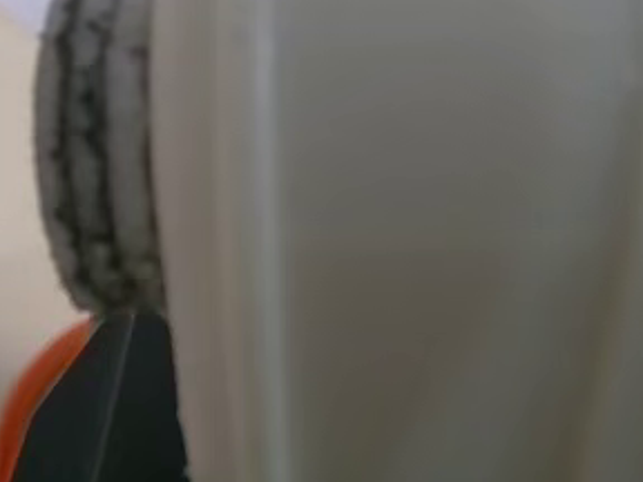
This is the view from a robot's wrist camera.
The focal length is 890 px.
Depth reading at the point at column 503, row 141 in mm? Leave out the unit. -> 58
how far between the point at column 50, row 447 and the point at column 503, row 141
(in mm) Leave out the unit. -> 39
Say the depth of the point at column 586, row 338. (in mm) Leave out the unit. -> 62
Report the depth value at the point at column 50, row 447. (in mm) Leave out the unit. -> 66
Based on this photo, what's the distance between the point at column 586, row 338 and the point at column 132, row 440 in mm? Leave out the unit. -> 33
